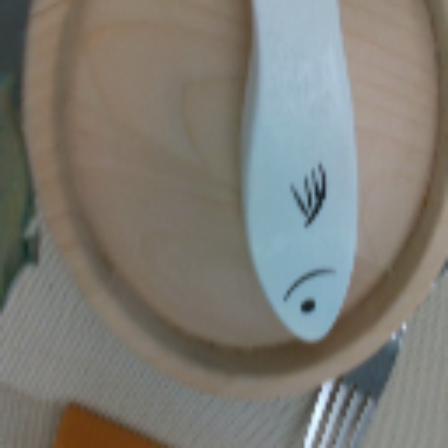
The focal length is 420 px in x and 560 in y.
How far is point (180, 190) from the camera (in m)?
0.137
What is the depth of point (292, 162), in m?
0.120
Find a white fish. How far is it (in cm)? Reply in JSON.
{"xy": [302, 159], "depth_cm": 12.0}
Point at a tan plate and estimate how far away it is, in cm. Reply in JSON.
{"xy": [124, 194], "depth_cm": 13.7}
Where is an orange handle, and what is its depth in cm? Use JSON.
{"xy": [106, 432], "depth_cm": 17.9}
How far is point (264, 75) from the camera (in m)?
0.112
